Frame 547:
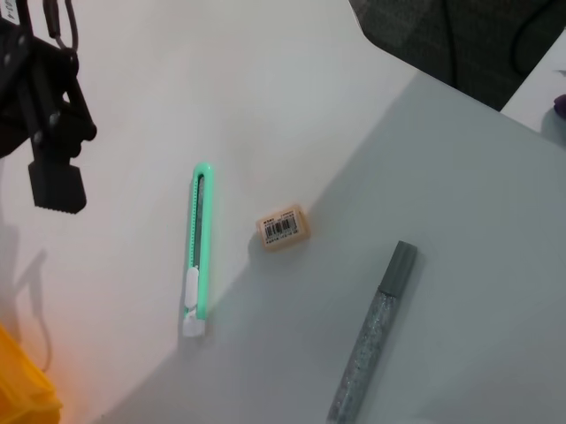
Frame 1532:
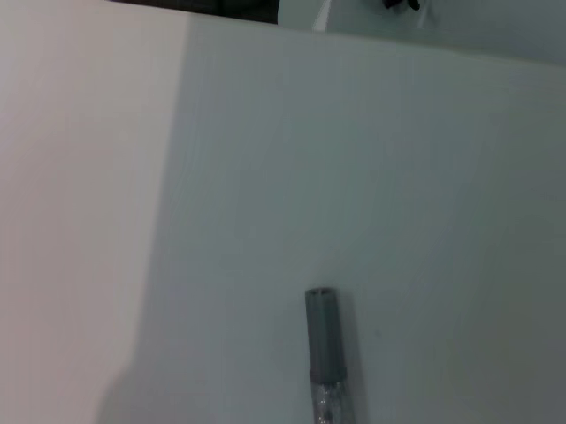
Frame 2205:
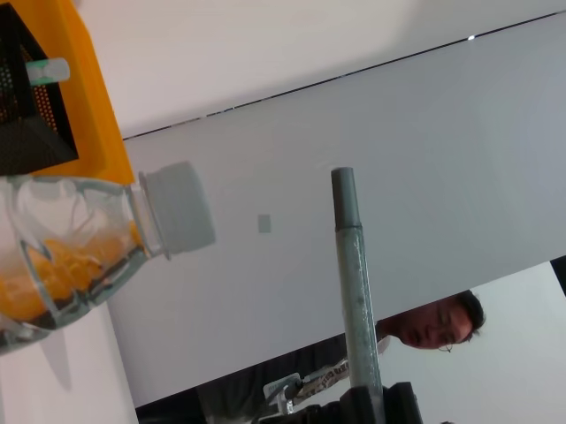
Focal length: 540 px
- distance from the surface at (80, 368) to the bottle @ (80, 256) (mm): 461
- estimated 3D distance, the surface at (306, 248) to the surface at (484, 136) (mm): 366
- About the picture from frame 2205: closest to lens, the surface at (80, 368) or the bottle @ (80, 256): bottle @ (80, 256)
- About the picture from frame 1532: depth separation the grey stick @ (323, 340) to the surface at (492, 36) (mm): 474
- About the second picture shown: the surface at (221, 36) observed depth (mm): 210
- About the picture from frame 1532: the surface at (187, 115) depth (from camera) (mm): 215
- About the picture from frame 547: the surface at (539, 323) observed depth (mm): 292
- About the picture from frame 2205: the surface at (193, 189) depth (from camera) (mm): 183
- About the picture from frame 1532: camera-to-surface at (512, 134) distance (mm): 192
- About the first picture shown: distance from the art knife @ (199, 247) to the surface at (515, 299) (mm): 208
